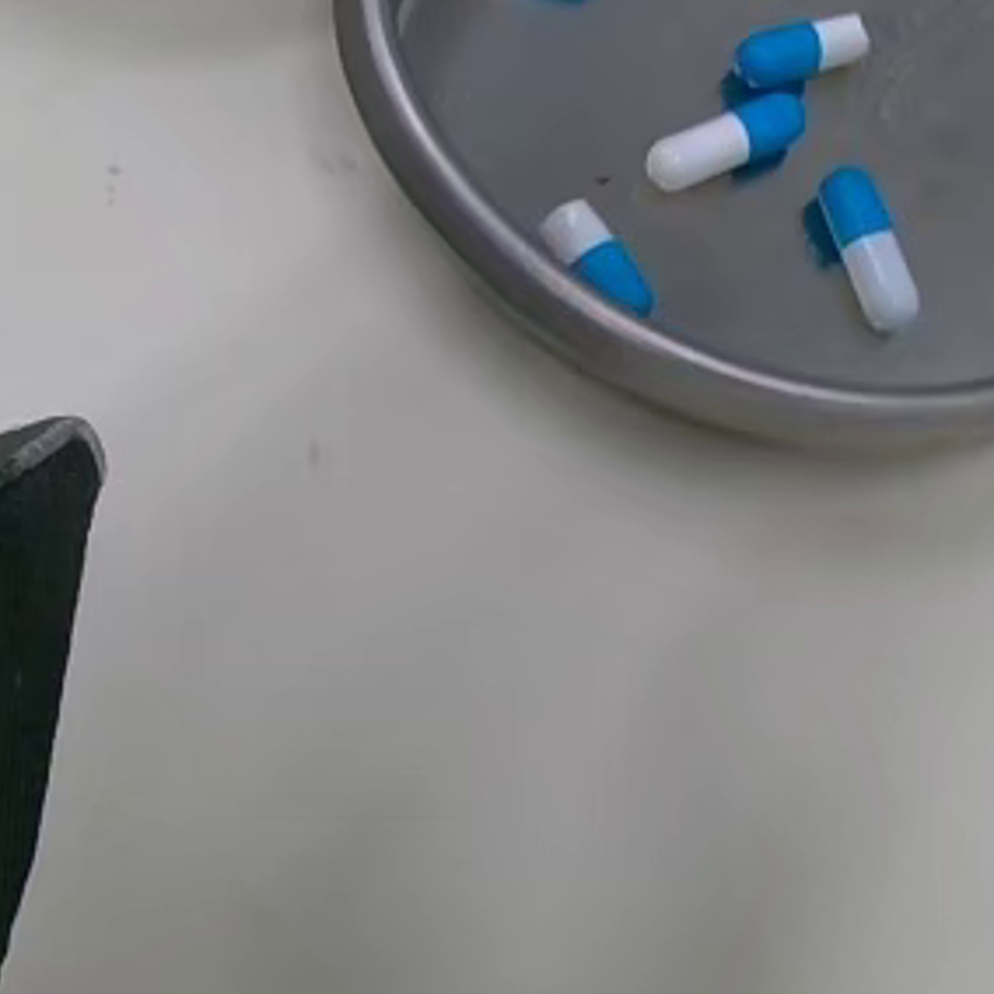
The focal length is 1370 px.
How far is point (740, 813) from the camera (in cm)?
15.5
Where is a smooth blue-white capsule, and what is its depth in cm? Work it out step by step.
Pixel: (761, 127)
Edge pixels: (650, 168), (804, 113)
Size in the image = √((804 - 650)² + (168 - 113)²) = 164 px
Actual size ≈ 2.3 cm
Distance from the camera = focal length × actual size / size in the image = 1370 × 2.3 / 164 = 19.2 cm
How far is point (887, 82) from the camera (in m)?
0.201
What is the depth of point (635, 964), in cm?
14.7
